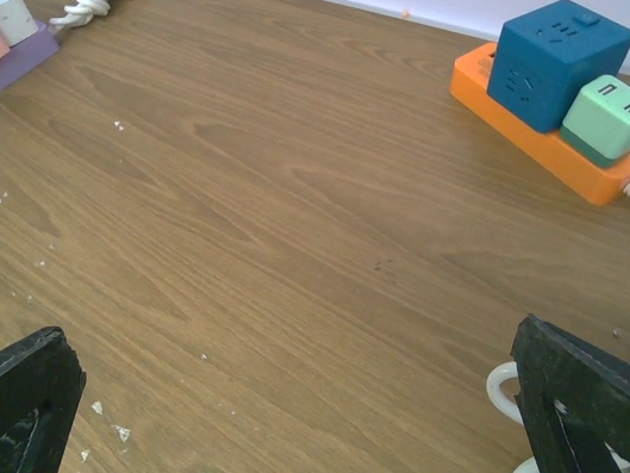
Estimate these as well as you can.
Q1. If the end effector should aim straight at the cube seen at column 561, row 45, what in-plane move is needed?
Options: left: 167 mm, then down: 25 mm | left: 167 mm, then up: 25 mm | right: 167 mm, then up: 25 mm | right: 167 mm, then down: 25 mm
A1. right: 167 mm, then up: 25 mm

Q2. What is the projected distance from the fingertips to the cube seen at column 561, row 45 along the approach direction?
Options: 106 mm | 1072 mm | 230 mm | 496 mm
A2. 230 mm

